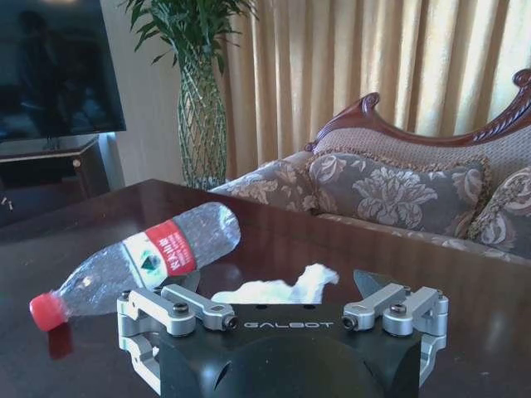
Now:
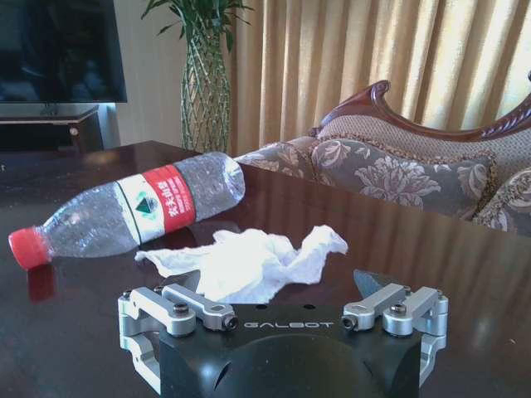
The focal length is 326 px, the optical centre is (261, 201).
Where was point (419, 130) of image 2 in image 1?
[412, 138]
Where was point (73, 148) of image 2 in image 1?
[76, 177]
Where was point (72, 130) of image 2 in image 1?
[75, 162]
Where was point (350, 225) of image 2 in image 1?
[340, 261]
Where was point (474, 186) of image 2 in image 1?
[470, 191]
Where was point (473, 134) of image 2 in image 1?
[465, 139]
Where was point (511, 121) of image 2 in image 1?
[501, 124]
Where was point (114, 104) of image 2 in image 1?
[113, 133]
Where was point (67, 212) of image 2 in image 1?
[80, 276]
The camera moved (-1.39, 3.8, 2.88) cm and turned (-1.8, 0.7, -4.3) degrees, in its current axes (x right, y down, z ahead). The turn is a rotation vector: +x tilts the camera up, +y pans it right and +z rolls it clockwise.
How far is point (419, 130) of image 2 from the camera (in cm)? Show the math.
In image 1: (412, 138)
Lens distortion: small
With the camera's turn undone = (412, 138) rotated by (1.8, -0.7, 4.3) degrees = (413, 139)
Parallax in y = 139 - 130 = 9 px, too small to triangulate
Depth ≈ 142.8 cm
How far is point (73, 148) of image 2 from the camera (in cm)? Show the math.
In image 1: (76, 177)
Lens distortion: small
With the camera's turn undone = (76, 177) rotated by (1.8, -0.7, 4.3) degrees = (73, 152)
Parallax in y = 152 - 148 = 4 px, too small to triangulate
Depth ≈ 207.9 cm
